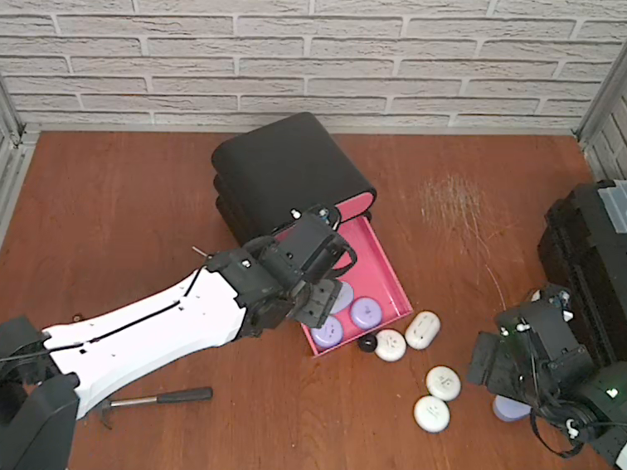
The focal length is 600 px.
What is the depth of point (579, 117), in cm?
124.3
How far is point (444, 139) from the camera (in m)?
1.236
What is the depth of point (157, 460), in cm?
83.1
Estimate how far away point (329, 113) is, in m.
1.249
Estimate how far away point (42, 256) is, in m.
1.043
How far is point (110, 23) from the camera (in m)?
1.083
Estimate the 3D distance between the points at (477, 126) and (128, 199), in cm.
73.3
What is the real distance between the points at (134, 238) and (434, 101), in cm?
65.1
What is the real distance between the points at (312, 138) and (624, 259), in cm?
48.8
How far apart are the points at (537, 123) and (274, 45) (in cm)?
59.5
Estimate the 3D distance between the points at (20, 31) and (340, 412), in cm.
85.6
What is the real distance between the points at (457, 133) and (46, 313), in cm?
85.9
